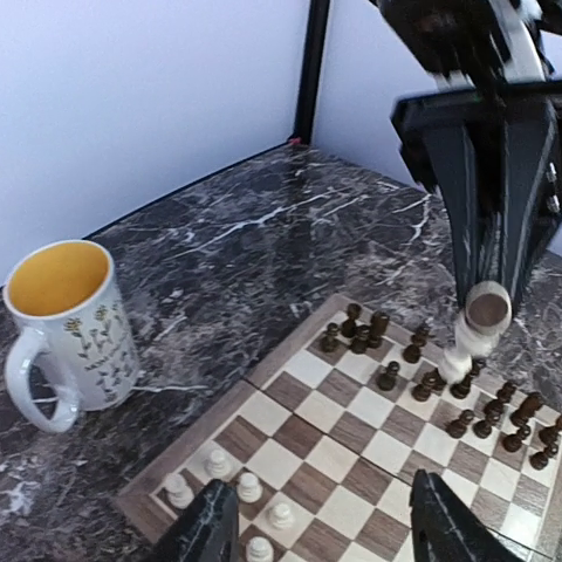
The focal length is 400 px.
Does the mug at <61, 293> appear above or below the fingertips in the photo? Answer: The mug at <61, 293> appears above the fingertips in the photo.
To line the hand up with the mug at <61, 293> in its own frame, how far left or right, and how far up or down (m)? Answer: Aligning the claw with the mug at <61, 293> in the tool frame takes 0.213 m left and 0.037 m down.
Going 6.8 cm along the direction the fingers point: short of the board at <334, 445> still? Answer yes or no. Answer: Yes
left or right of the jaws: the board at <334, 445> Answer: Confirmed: right.
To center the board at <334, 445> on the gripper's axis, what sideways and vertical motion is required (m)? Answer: Move the gripper 0.010 m right and 0.137 m down.
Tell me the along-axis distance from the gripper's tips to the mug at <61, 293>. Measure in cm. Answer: 19.4 cm.
